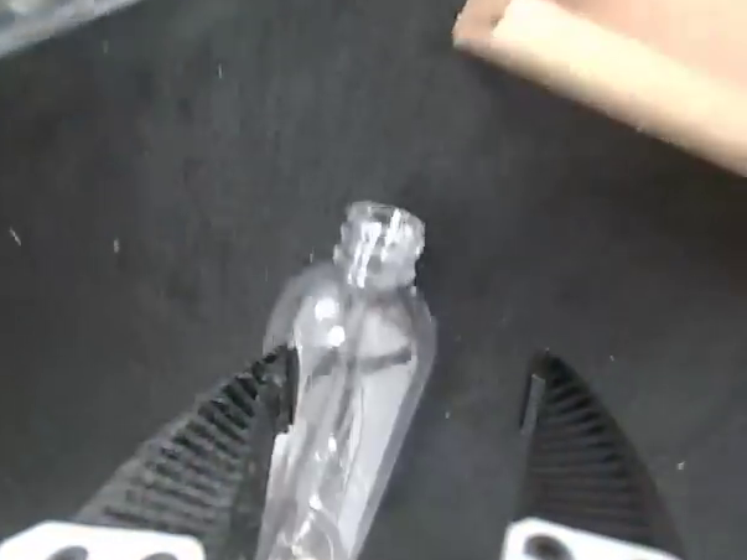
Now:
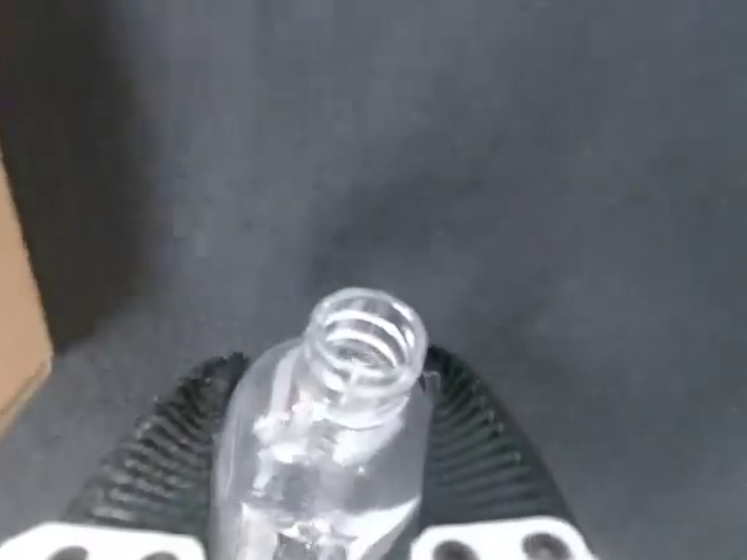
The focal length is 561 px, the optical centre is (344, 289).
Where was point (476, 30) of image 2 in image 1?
out of view
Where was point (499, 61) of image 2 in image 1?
out of view
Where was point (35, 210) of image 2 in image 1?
out of view
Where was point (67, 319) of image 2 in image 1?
out of view
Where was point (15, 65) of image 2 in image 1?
out of view
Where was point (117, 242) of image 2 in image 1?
out of view
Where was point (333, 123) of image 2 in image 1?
out of view
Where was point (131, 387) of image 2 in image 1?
out of view
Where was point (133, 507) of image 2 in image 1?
on the gripper
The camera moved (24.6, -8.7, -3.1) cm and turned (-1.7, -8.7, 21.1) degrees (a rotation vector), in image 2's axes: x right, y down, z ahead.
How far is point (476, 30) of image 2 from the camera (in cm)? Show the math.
In image 1: out of view, so can't triangulate
Depth ≈ 11.5 cm
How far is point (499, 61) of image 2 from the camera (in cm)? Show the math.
In image 1: out of view, so can't triangulate
Depth ≈ 11.7 cm
